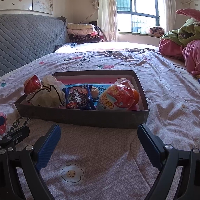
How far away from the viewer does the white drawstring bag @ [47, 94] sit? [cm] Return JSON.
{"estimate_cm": 19.0}
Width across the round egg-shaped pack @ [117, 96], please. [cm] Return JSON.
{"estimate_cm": 5.3}
